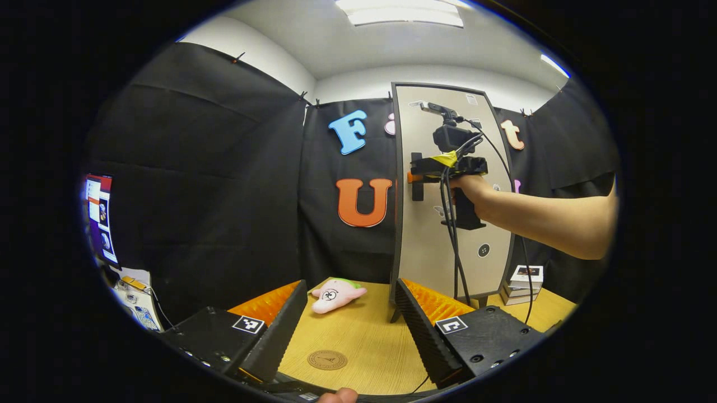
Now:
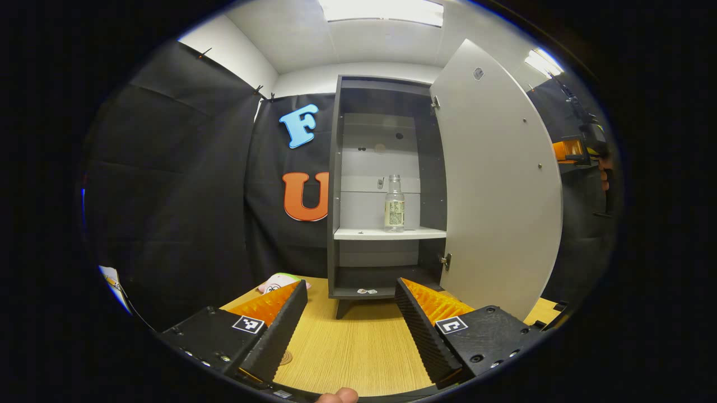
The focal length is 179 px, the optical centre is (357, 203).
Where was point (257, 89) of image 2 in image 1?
[302, 95]
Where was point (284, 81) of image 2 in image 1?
[324, 87]
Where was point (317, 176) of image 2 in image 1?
[371, 182]
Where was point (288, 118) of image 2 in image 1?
[337, 125]
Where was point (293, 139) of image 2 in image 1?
[344, 145]
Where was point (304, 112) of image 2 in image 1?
[353, 118]
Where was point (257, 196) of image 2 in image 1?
[311, 202]
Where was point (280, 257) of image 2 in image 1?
[333, 262]
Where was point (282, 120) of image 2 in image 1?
[331, 126]
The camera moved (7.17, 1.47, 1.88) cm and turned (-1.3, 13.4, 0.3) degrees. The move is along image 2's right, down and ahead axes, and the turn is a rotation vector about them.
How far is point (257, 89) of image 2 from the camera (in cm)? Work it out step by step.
Match in image 1: (302, 95)
Lens distortion: too large to triangulate
Depth: about 85.1 cm
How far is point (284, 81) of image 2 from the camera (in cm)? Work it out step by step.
Match in image 1: (324, 87)
Lens distortion: too large to triangulate
Depth: about 146.0 cm
